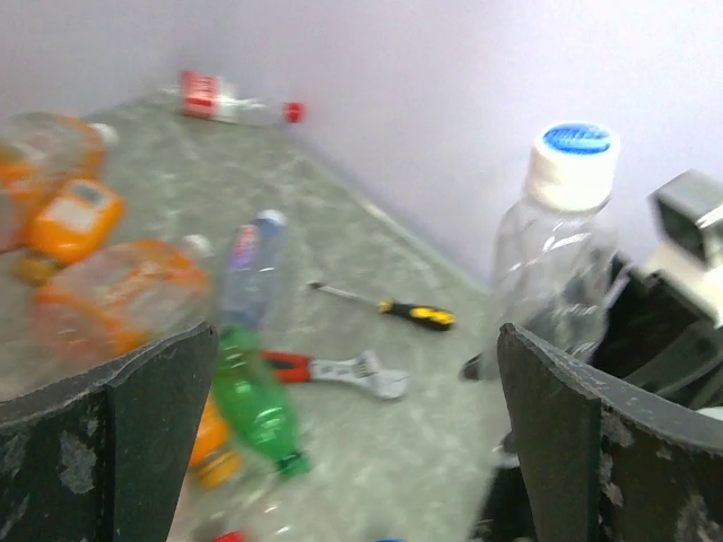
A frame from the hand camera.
Query: To open up the sideways distance to the green bottle at x=258, y=412, should the arm shift left or right as seen by the wrist camera?
Result: Right.
Query: Starting a slow upward pan at the bottom of the picture, which would a viewer see before the other: the orange juice bottle at x=8, y=166 or the green bottle at x=258, y=412?
Result: The green bottle.
